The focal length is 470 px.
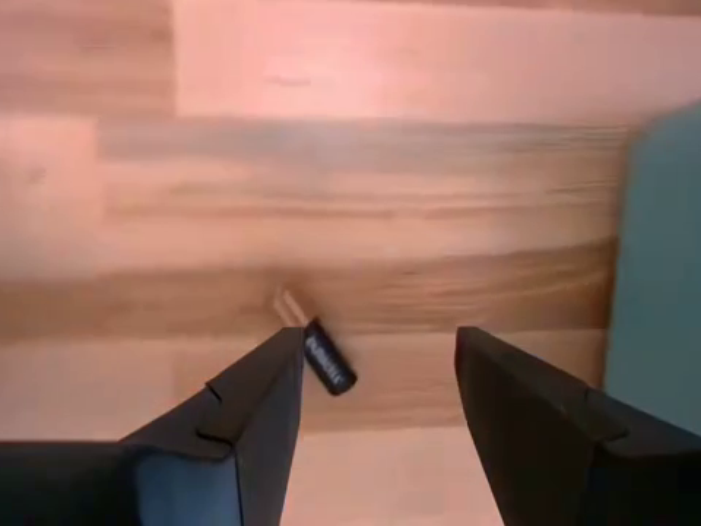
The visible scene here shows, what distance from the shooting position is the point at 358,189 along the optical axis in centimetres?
18.5

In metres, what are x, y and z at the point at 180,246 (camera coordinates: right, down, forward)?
(-0.067, -0.007, 0.183)

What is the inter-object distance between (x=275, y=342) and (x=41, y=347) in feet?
0.473

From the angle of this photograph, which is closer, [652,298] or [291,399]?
[291,399]

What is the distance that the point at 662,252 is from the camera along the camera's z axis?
181mm

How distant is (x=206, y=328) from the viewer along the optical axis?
0.190 meters

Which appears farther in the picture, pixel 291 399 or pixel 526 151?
pixel 526 151

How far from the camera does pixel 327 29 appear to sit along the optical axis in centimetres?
17.2

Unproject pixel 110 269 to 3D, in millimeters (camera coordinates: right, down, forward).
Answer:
(-95, 3, 182)

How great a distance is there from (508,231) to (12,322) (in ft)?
0.667

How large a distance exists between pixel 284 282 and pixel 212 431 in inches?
5.17

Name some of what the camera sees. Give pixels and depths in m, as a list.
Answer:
- lone battery (320, 352): 0.183 m

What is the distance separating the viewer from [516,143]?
18.8 cm

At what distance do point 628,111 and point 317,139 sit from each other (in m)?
0.123

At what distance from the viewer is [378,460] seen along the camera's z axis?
21.0 centimetres

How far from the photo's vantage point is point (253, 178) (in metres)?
0.180

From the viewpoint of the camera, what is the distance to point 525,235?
0.643ft
